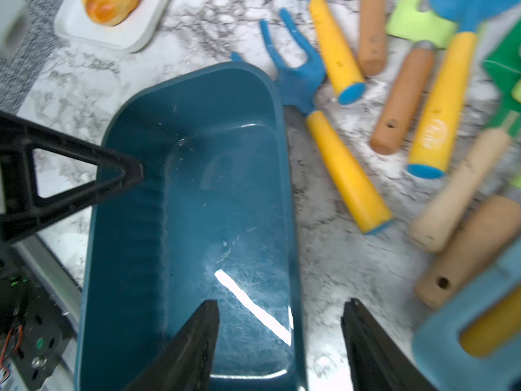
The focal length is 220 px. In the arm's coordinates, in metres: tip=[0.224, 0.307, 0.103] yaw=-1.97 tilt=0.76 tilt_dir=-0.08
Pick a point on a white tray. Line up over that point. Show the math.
White tray: at (126, 37)
Spot straight below the gripper: (313, 283)
Error right in the image: about -0.264 m
Error up in the image: about 0.307 m
Image right, in the arm's axes = (cos(yaw), sin(yaw)) = (cos(-1.97), sin(-1.97)) = (-0.389, -0.921)
Image up, in the arm's axes = (-sin(yaw), cos(yaw)) = (0.921, -0.389)
Move = error right * image right + error up * image up = -0.264 * (-0.389, -0.921) + 0.307 * (0.921, -0.389) = (0.385, 0.124) m
Goal = tip + move = (0.224, 0.307) + (0.385, 0.124) = (0.609, 0.431) m
Length of the move = sqrt(0.385^2 + 0.124^2) = 0.404 m
Lined up to begin with (within 0.02 m)? 0.404 >= 0.02, so no
